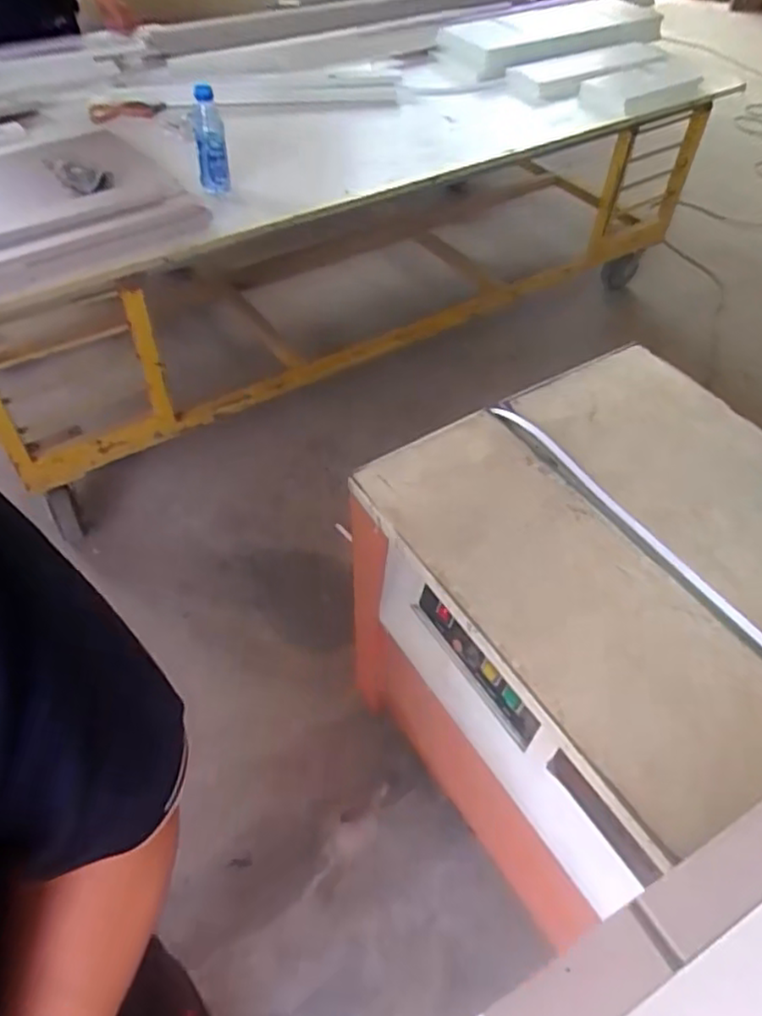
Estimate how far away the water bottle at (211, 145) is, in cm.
142.0
